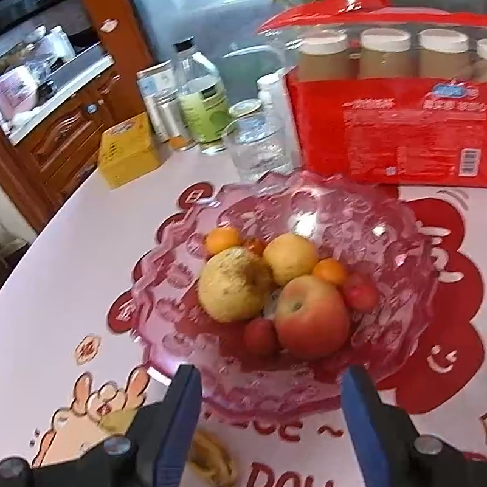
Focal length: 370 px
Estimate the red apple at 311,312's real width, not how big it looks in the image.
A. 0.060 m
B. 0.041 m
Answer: A. 0.060 m
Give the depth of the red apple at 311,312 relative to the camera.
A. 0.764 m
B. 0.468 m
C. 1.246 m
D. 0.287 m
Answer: D. 0.287 m
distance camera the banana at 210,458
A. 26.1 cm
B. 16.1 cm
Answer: A. 26.1 cm
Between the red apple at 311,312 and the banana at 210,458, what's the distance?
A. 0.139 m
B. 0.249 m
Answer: A. 0.139 m
